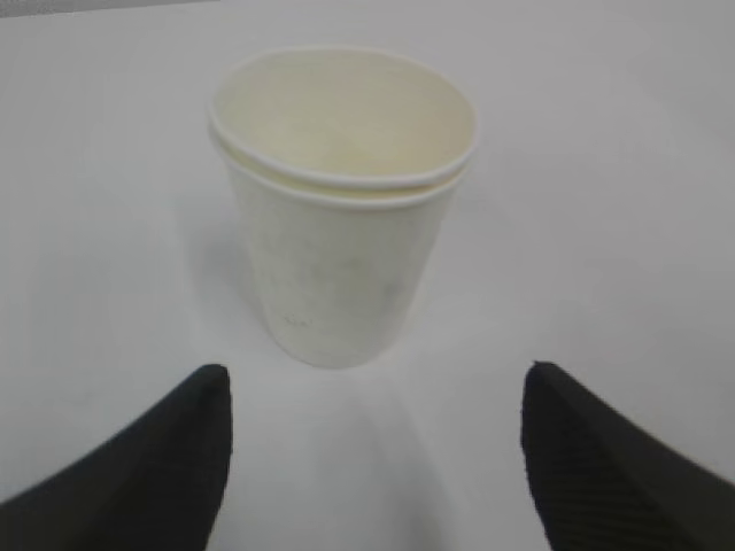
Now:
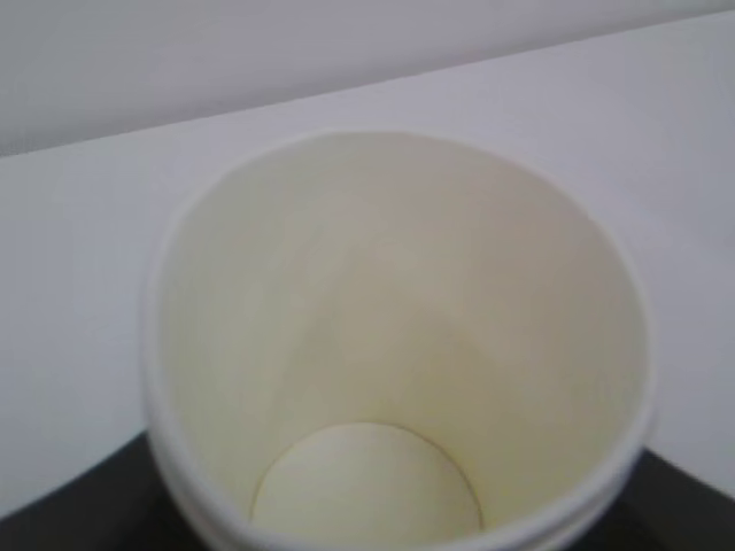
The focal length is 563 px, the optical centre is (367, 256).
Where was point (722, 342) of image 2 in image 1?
[710, 209]
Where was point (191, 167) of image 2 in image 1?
[280, 32]
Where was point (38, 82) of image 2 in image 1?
out of view
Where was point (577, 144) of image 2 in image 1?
[626, 50]
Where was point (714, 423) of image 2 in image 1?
[685, 257]
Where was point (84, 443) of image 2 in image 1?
[200, 207]
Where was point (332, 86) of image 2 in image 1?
out of view
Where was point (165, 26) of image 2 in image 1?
out of view
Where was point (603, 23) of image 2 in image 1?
out of view
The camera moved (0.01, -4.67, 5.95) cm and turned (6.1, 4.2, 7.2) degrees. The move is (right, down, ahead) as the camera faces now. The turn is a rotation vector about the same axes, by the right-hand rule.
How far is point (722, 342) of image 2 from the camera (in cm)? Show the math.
Same point in image 1: (710, 209)
Lens distortion: small
Without the rotation = (710, 209) rotated by (-6.1, -4.2, -7.2) degrees = (649, 231)
Shift in y = 231 - 342 = -111 px
Pixels from centre = 231 - 256 = -25 px
Depth = (focal length * move down - pixels from centre * move ahead) / shift = (563 * (-4.67) - (-25) * 5.95) / (-111) = (-2629.21 - (-148.75)) / (-111) = -2480.46 / (-111) = 22.3 cm
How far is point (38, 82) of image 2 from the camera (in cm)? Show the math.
Same point in image 1: out of view, so can't triangulate
Estimated depth ≈ 33.7 cm
